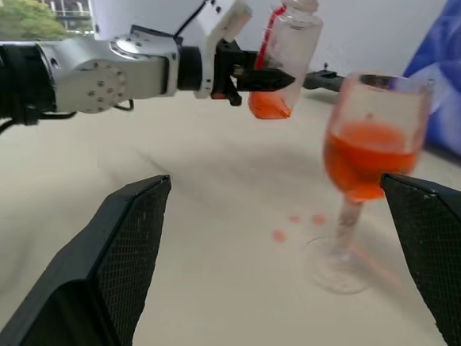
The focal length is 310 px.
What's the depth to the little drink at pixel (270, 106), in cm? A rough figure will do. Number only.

42

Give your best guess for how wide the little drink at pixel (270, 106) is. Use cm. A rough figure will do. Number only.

5

